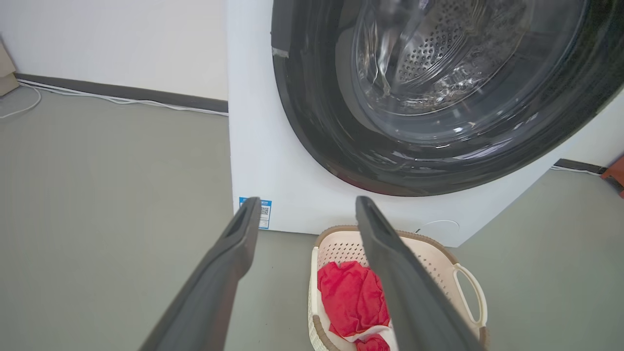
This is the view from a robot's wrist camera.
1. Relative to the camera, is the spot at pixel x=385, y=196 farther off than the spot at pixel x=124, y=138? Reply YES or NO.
NO
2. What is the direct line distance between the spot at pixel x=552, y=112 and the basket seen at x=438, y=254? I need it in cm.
32.8 cm
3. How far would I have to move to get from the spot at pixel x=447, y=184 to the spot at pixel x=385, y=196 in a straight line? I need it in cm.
12.5 cm
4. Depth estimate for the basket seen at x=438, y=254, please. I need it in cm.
52.7 cm
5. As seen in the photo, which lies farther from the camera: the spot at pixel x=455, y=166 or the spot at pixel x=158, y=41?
The spot at pixel x=158, y=41
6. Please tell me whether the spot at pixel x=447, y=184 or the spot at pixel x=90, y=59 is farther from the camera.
The spot at pixel x=90, y=59
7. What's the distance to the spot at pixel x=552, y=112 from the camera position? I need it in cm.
36.4 cm
